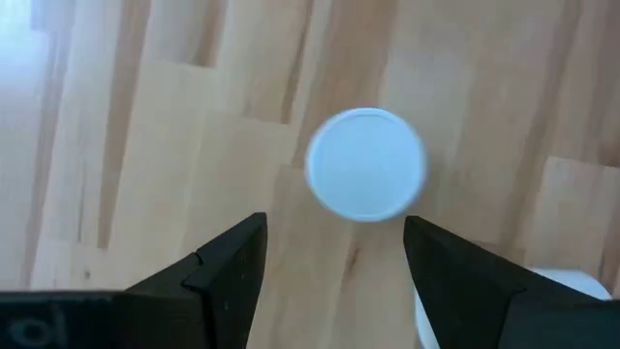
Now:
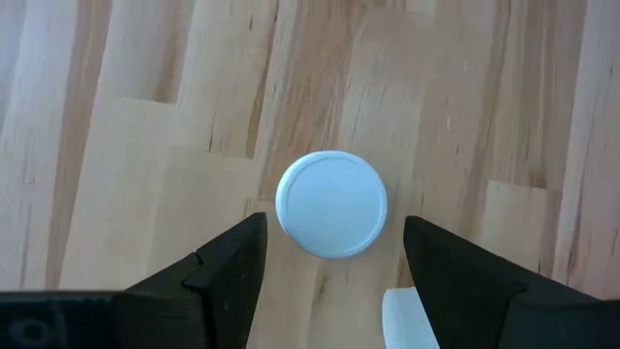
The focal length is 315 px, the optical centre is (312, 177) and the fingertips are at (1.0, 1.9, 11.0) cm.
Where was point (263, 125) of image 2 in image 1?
[300, 89]
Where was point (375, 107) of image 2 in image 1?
[420, 71]
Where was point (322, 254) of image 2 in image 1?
[354, 217]
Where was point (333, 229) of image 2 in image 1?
[365, 190]
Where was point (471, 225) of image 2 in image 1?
[522, 203]
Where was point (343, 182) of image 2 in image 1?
[378, 141]
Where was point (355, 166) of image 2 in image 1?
[391, 123]
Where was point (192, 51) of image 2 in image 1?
[231, 14]
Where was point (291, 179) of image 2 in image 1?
[321, 136]
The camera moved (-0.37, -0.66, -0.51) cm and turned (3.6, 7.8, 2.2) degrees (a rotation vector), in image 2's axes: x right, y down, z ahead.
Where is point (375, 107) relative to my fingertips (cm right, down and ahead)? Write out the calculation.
Same point in image 1: (420, 71)
Lens distortion: small
With the camera's turn undone = (420, 71) rotated by (-3.6, -7.8, -2.2) degrees = (369, 93)
Parallax in y = 93 − 107 = -14 px
Pixels from centre = 93 − 177 = -84 px
Depth = (focal length × move down − pixels from centre × move ahead) ÷ parallax = (315 × (-0.66) − (-84) × (-0.51)) ÷ (-14) = (-207.9 − 42.84) ÷ (-14) = -250.74 ÷ (-14) = 17.9 cm
Right of the camera = (x − centre x) × depth ÷ focal length = (375 − 312) × 17.9 ÷ 315 = 3.6 cm
Down from the camera = (y − centre y) × depth ÷ focal length = (107 − 177) × 17.9 ÷ 315 = -4.0 cm
From the fingertips = (right, down, depth) − fingertips = (3.6, -4.0, 17.9) − (1.0, 1.9, 11.0) = (2.6, -5.9, 6.9) cm
Between the fingers? no
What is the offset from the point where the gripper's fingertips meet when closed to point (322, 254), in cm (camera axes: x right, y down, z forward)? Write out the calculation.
Same point in image 1: (354, 217)
Lens distortion: small
With the camera's turn undone = (354, 217) rotated by (-3.6, -7.8, -2.2) degrees = (313, 236)
Parallax in y = 236 − 254 = -18 px
Pixels from centre = 236 − 177 = 59 px
Depth = (focal length × move down − pixels from centre × move ahead) ÷ parallax = (315 × (-0.66) − 59 × (-0.51)) ÷ (-18) = (-207.9 − (-30.09)) ÷ (-18) = -177.81 ÷ (-18) = 9.9 cm
Right of the camera = (x − centre x) × depth ÷ focal length = (322 − 312) × 9.9 ÷ 315 = 0.3 cm
Down from the camera = (y − centre y) × depth ÷ focal length = (254 − 177) × 9.9 ÷ 315 = 2.4 cm
From the fingertips = (right, down, depth) − fingertips = (0.3, 2.4, 9.9) − (1.0, 1.9, 11.0) = (-0.7, 0.5, -1.1) cm
Between the fingers? yes
